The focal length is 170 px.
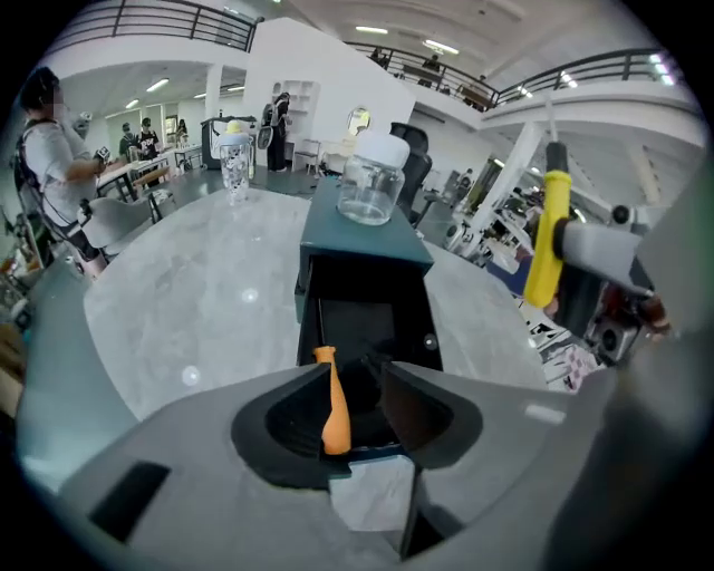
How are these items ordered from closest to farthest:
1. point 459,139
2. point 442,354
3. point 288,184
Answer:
point 442,354 < point 288,184 < point 459,139

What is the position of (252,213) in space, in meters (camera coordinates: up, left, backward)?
(0.195, 0.301, -0.420)

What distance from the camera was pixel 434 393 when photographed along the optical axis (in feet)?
0.209

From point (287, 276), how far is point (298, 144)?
385.2 cm

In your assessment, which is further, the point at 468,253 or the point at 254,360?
the point at 468,253

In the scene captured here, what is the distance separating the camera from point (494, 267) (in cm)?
147.8

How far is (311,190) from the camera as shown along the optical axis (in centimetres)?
245.3

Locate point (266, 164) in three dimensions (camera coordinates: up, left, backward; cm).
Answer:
(245.0, 191.7, -285.9)

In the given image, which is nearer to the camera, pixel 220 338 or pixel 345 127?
pixel 220 338

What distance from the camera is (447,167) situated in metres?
3.848

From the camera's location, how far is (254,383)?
69mm

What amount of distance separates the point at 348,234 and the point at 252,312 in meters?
0.199

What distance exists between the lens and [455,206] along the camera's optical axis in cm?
445.3

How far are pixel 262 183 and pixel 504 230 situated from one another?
406.9cm

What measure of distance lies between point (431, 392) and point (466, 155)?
5704 millimetres

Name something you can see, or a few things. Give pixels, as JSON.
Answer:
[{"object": "orange strip", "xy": [337, 431]}]

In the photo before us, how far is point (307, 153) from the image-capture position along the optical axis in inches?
112.30

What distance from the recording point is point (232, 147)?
29.5 cm
